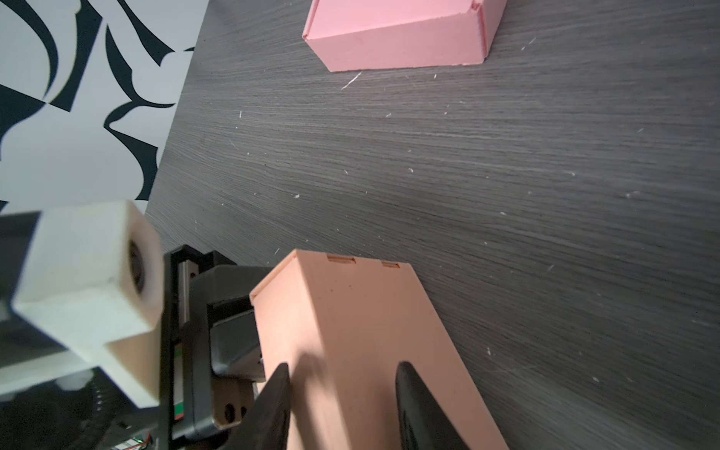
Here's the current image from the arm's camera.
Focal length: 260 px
Tell me which of the spot at pixel column 206, row 409 and the spot at pixel column 512, row 237 is more distant from the lens.
=> The spot at pixel column 512, row 237
Camera-wise, the spot at pixel column 106, row 409 or the spot at pixel column 83, row 357, which is closer?
=> The spot at pixel column 83, row 357
Compute the norm of the vector from the folded wall seen at column 352, row 314 to the spot at pixel column 83, row 357.
=> Roughly 8.6 centimetres
Hey, which is nearer the camera, the spot at pixel column 267, row 147 or the folded wall seen at column 352, row 314?
=> The folded wall seen at column 352, row 314
What's the depth to the spot at pixel column 280, row 198?
=> Roughly 27.4 centimetres
depth from camera for the spot at pixel column 332, row 356
=> Roughly 8.7 centimetres
